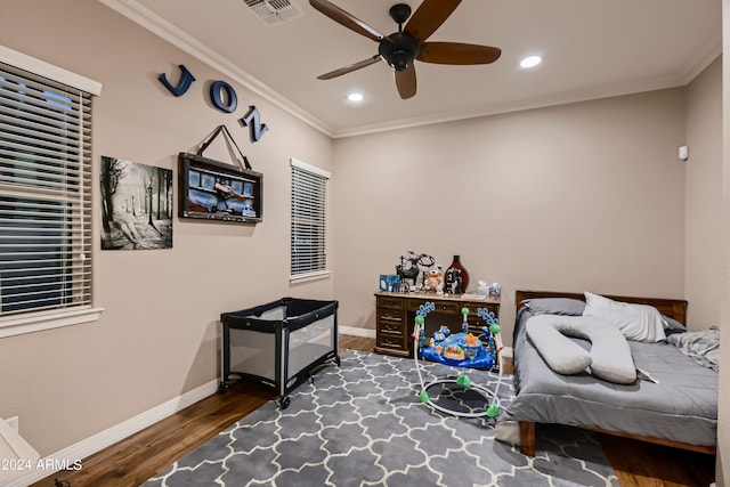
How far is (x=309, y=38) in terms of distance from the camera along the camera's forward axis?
102 inches

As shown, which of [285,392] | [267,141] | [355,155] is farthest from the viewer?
[355,155]

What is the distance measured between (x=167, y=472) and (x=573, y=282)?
386 centimetres

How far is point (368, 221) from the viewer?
15.1ft

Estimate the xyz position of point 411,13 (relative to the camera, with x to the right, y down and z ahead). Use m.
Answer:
(0.32, -1.59, 2.31)

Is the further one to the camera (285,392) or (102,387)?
(285,392)

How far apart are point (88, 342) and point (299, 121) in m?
3.00

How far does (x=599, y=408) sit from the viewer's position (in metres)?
1.91

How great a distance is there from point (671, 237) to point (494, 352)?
2.23m

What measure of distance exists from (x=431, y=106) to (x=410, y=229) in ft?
4.94

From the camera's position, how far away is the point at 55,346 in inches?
74.4

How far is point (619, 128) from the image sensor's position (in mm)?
3418

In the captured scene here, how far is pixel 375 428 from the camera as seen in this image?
91.0 inches

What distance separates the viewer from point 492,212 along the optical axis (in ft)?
12.9

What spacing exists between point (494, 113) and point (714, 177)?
2039mm

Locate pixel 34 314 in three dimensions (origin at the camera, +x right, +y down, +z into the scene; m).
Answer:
(-1.80, 0.38, 1.82)

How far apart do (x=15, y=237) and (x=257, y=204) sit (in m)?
1.79

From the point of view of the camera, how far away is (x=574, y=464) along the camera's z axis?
1959mm

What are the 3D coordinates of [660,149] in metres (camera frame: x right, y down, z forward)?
(2.91, -0.92, 3.28)

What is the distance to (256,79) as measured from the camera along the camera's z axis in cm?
323

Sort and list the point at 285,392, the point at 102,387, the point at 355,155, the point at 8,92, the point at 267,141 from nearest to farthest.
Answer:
the point at 8,92 < the point at 102,387 < the point at 285,392 < the point at 267,141 < the point at 355,155

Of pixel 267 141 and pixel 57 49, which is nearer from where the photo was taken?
pixel 57 49

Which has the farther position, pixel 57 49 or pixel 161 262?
pixel 161 262
